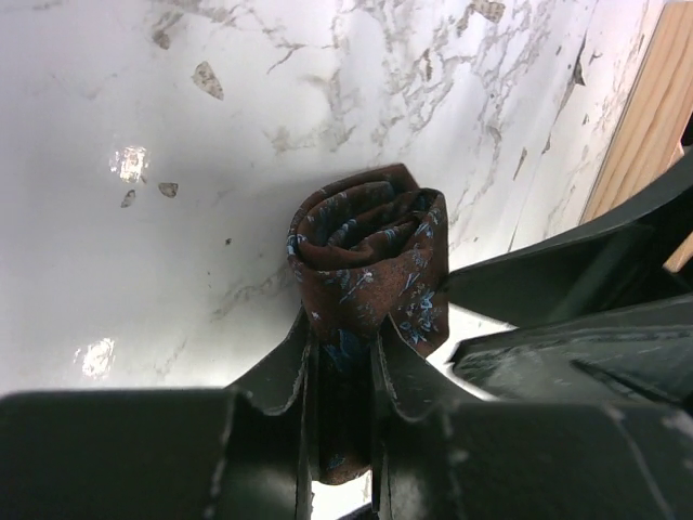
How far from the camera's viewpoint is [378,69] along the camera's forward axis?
0.166 m

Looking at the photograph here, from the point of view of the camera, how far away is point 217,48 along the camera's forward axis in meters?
0.122

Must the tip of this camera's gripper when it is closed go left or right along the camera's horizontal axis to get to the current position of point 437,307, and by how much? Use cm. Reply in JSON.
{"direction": "right", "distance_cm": 3.6}

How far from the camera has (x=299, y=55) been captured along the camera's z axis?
5.53 inches

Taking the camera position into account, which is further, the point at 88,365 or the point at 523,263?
the point at 523,263

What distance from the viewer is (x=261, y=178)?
147 mm

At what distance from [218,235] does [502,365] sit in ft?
0.331

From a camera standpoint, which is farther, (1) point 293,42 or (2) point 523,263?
(2) point 523,263

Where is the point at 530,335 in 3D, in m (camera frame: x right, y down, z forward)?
(0.054, 0.023, 0.130)

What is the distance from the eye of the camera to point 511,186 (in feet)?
0.904

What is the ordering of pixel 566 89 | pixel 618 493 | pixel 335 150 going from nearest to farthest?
pixel 618 493, pixel 335 150, pixel 566 89

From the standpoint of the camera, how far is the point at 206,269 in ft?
0.470

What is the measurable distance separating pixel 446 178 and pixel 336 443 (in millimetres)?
150

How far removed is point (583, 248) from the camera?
0.169 metres

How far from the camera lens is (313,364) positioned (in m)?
0.092

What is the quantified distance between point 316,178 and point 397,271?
6.1cm

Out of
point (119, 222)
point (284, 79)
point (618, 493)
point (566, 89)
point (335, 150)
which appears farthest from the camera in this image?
point (566, 89)

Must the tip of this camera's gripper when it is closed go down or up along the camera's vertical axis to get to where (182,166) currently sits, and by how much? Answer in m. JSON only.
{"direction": "up", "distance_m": 0.047}

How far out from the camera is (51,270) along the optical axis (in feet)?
0.366

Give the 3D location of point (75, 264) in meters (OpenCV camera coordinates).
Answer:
(-0.076, 0.001, 0.115)

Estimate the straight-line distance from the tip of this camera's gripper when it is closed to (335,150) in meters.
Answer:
0.064

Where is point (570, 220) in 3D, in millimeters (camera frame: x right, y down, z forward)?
(192, -37, 373)

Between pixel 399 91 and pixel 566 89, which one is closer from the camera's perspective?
pixel 399 91

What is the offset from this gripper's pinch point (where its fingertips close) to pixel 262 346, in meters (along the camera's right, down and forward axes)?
(-0.035, 0.016, 0.024)

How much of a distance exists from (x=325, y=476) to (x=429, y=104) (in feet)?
0.517

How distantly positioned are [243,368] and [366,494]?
6.50 inches

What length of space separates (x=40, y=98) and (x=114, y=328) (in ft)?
0.217
